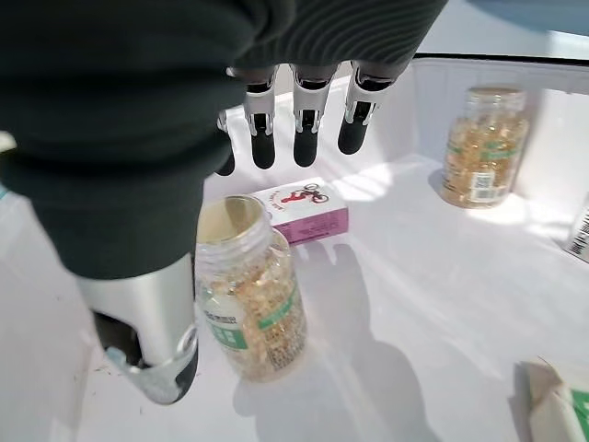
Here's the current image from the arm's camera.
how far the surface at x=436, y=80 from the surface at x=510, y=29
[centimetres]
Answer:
8.6 cm
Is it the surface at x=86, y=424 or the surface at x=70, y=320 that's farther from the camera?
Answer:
The surface at x=70, y=320
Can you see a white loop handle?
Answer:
No
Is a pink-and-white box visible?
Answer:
Yes
